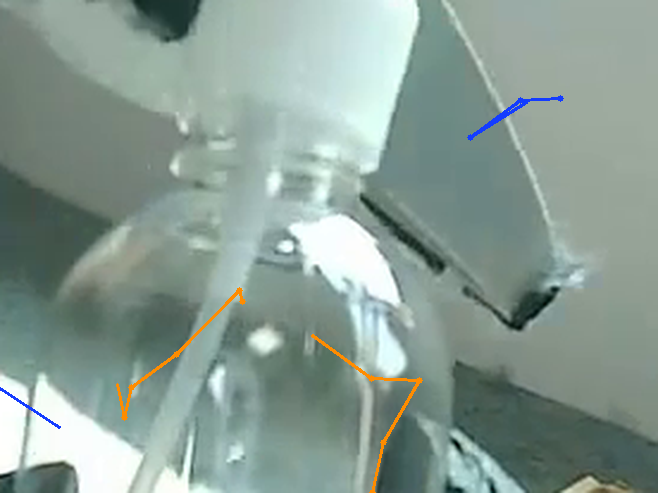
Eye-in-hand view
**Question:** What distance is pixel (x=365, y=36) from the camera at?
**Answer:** 11.1 centimeters

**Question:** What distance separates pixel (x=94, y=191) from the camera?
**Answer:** 70.0 centimeters

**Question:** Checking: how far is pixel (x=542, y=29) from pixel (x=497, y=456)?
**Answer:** 19.2 centimeters

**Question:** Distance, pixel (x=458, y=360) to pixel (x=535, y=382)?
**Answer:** 4.2 centimeters

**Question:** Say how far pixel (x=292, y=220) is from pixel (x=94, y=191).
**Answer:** 61.3 centimeters

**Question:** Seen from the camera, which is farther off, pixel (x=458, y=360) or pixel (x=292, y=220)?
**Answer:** Pixel (x=458, y=360)

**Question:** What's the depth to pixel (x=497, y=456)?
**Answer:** 47.3 centimeters

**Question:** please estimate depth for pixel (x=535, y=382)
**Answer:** 53.8 centimeters

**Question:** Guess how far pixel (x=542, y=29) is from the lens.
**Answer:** 49.7 centimeters

